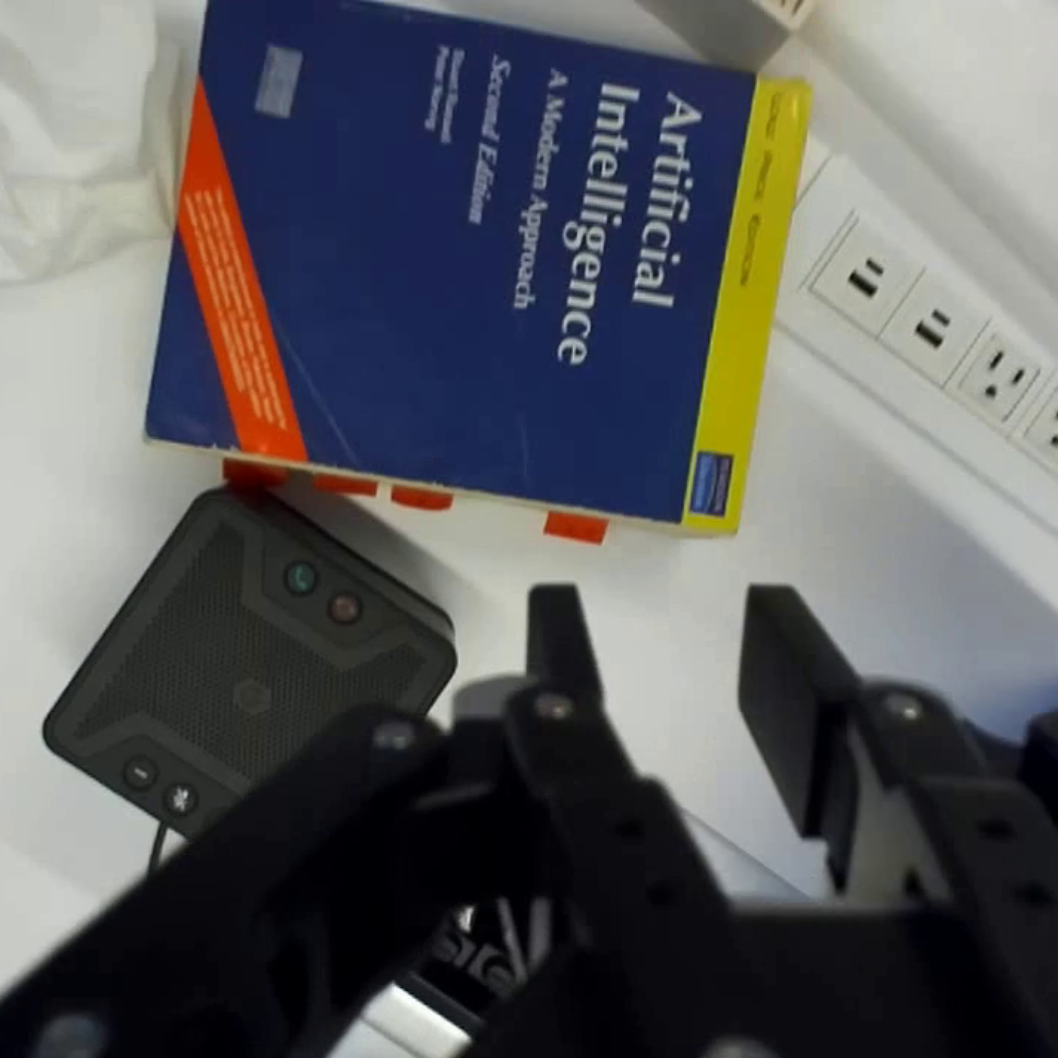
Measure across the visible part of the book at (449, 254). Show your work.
True span ≈ 23.9 cm
Opposite edges: (178, 210), (773, 308)
Span in the image = sqrt((773 - 178)^2 + (308 - 210)^2) = 603 px
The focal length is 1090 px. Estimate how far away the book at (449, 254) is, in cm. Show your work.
Depth = focal length * true span / span in the image = 1090 * 23.9 / 603 = 43.2 cm
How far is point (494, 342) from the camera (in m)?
0.432
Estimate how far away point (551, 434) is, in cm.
43.5
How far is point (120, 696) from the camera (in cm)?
41.3
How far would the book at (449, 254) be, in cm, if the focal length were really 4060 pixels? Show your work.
Depth = focal length * true span / span in the image = 4060 * 23.9 / 603 = 160.9 cm
